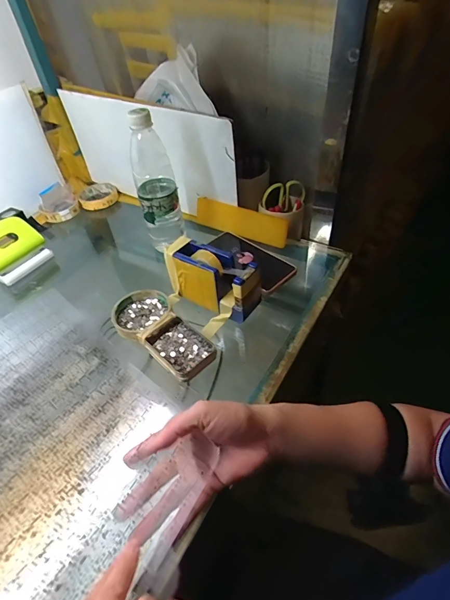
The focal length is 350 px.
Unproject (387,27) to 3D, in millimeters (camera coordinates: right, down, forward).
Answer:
(211, -353, 450)

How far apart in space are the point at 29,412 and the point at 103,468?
0.13 metres

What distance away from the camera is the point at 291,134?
606 mm

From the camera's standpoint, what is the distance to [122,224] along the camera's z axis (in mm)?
926

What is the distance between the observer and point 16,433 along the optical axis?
403 mm

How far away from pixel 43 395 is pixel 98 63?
0.82 meters

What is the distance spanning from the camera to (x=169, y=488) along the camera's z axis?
12.36 inches

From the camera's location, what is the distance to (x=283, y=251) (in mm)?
638

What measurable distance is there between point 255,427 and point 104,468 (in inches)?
6.74

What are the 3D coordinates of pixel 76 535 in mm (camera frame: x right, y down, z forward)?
(-137, 217, 321)

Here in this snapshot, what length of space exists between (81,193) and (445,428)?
2.763 feet

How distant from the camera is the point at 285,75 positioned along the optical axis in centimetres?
55.9

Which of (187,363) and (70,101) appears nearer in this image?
(187,363)

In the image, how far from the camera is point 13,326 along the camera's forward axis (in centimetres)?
53.2

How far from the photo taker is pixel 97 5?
0.74 metres

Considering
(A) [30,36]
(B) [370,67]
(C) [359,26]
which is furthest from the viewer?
(A) [30,36]

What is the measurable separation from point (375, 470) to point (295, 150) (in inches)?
20.40

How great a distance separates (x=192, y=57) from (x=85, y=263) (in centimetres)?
56.5

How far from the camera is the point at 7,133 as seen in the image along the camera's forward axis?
2.418 feet

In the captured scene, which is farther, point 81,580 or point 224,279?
point 224,279

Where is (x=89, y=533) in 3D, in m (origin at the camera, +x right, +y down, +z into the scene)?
(-0.124, 0.213, 0.318)

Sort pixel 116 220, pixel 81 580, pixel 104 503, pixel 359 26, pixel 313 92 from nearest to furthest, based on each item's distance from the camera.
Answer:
pixel 81 580 < pixel 104 503 < pixel 359 26 < pixel 313 92 < pixel 116 220

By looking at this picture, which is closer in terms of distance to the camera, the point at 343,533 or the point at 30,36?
the point at 343,533
